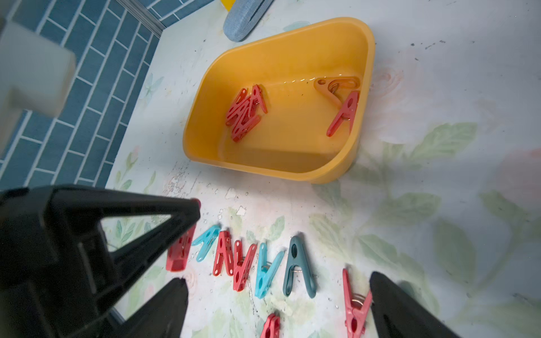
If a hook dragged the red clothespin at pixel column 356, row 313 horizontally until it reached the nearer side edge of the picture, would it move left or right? right
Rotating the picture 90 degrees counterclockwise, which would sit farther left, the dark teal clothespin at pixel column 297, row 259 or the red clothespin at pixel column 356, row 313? the dark teal clothespin
